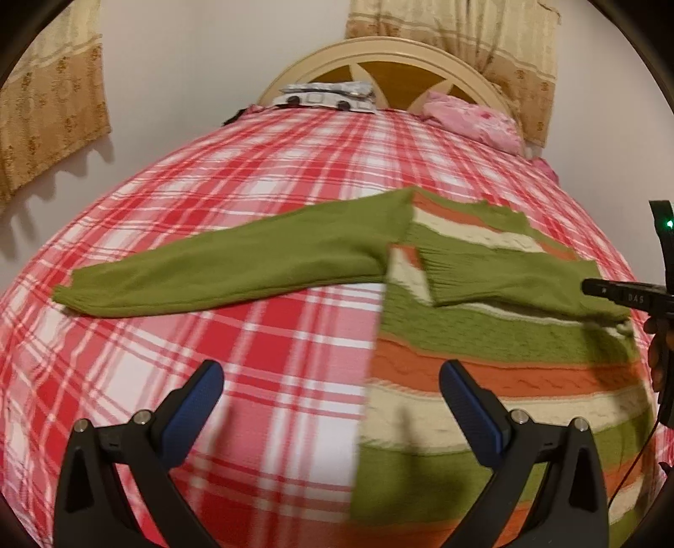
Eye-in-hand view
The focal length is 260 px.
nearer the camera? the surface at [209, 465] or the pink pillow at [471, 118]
The surface at [209, 465].
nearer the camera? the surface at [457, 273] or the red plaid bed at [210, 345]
The red plaid bed at [210, 345].
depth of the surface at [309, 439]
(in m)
Approx. 0.133 m.
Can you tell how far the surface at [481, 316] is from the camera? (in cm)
Approx. 19.8 cm.
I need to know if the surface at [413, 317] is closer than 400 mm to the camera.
Yep.
